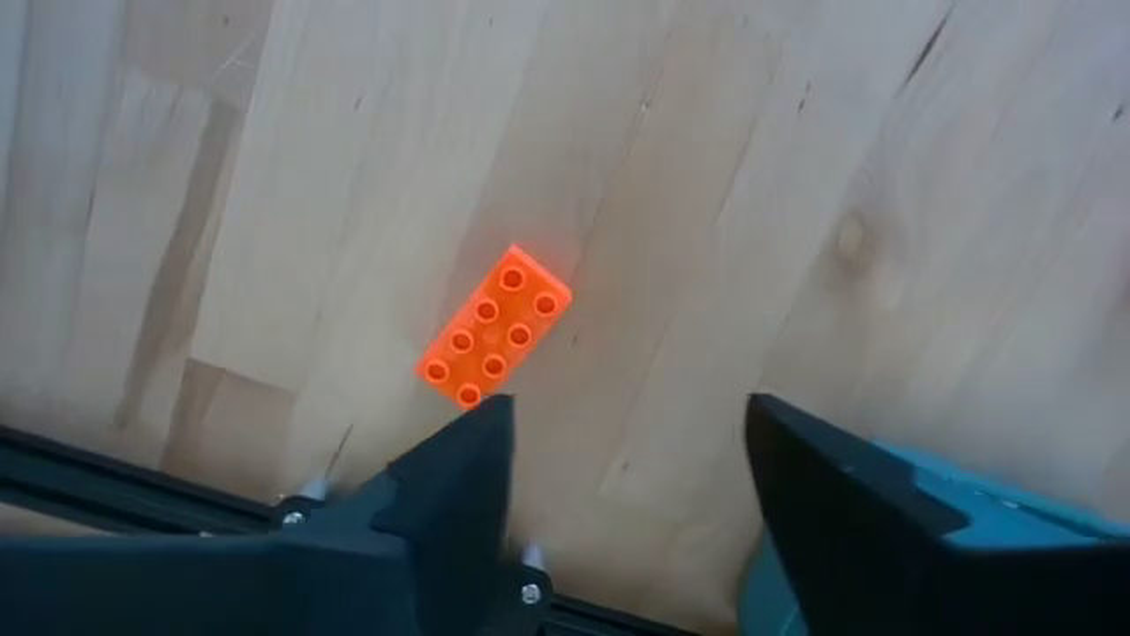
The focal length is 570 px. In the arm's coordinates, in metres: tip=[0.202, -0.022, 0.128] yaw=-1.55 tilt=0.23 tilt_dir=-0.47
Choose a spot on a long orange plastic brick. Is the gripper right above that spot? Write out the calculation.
Long orange plastic brick: at (498, 325)
Spot straight below the gripper: (559, 319)
Gap right in the picture ≈ -0.026 m
Gap up in the picture ≈ 0.001 m
Picture right, in the arm's axes = (cos(yaw), sin(yaw)) = (cos(-1.55), sin(-1.55)) = (0.021, -1.000)
Picture up, in the arm's axes = (-sin(yaw), cos(yaw)) = (1.000, 0.021)
Move = gap right × picture right + gap up × picture up = -0.026 × (0.021, -1.000) + 0.001 × (1.000, 0.021) = (0.000, 0.026) m
Goal = tip + move = (0.202, -0.022) + (0.000, 0.026) = (0.202, 0.004) m
Length of the move = √(0.000² + 0.026²) = 0.026 m
Lined up (within 0.02 m)? 0.026 ≥ 0.02, so no
